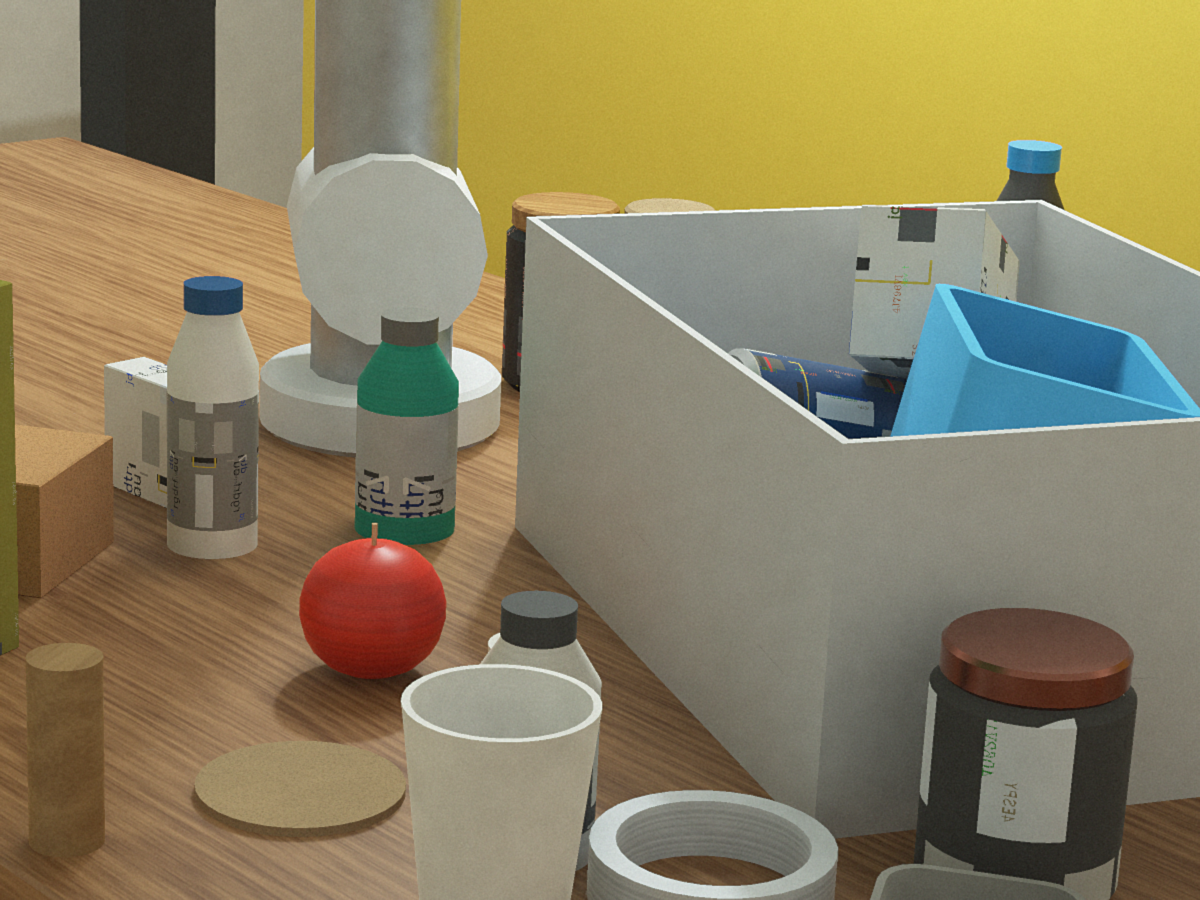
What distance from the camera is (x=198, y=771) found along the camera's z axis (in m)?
1.173

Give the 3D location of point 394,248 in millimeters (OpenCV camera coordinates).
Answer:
(-116, -114, 1570)

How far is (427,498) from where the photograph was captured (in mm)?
1454

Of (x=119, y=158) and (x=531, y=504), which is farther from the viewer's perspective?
(x=119, y=158)

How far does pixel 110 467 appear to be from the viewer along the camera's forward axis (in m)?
1.425

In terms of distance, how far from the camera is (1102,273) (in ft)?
4.837

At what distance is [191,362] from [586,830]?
40.8 cm

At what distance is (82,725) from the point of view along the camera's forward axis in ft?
3.532

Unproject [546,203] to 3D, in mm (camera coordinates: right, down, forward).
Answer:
(-33, -152, 1719)

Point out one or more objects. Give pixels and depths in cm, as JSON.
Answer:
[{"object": "jar", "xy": [1028, 749], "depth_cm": 104.5}, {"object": "bottle", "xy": [407, 433], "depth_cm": 144.0}]

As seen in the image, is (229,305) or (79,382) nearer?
(229,305)

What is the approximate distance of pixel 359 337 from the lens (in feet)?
5.192

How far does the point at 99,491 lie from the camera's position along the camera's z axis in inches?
55.68

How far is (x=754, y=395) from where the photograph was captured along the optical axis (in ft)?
3.826

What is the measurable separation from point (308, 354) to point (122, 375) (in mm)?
191

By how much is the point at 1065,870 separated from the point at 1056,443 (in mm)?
172

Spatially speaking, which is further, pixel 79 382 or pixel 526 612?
pixel 79 382

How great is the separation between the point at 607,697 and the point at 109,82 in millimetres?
2830
